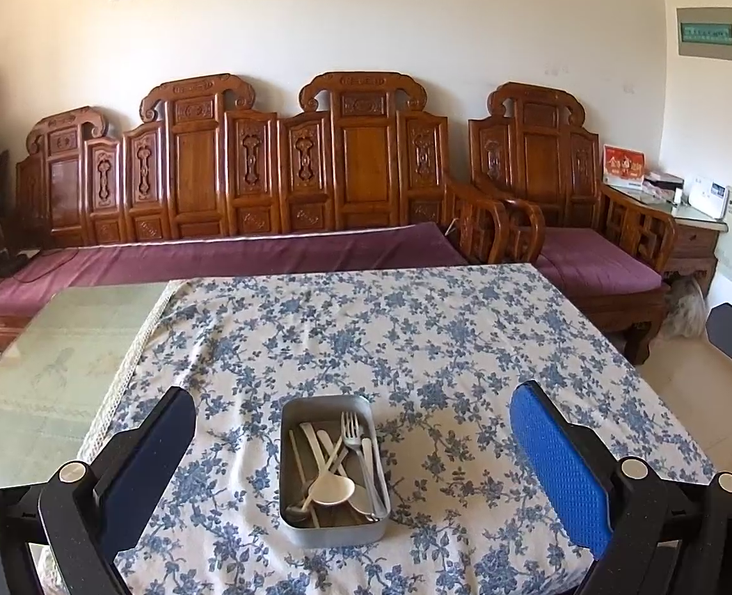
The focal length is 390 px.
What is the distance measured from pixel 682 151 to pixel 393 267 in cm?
181.2

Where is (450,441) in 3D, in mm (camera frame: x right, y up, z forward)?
(123, -208, 535)

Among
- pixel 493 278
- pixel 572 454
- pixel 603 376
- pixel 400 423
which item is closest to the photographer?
pixel 572 454

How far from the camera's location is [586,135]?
5.149ft

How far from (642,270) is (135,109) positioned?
2.202 meters

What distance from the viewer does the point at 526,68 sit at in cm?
146.6

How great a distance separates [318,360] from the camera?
69.5 centimetres

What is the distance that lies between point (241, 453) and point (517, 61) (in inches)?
71.35

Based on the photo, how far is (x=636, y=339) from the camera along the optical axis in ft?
4.439

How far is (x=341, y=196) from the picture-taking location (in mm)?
1562

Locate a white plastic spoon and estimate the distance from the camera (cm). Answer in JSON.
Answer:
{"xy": [333, 492], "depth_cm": 42.9}

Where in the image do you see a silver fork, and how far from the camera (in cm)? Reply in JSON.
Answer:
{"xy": [355, 434], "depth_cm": 53.2}

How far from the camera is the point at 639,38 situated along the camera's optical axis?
1373 mm

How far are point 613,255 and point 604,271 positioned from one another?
0.214m

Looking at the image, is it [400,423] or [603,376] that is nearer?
[400,423]

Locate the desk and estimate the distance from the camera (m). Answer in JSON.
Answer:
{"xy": [457, 354], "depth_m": 0.714}

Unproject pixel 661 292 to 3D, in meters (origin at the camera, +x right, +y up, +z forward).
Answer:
(1.152, 0.004, 1.219)

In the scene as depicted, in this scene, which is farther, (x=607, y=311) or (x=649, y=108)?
(x=649, y=108)

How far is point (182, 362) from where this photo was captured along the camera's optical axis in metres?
0.669

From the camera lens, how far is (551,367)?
0.669 meters

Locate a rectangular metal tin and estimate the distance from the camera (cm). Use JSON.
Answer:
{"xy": [334, 530], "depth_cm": 36.5}
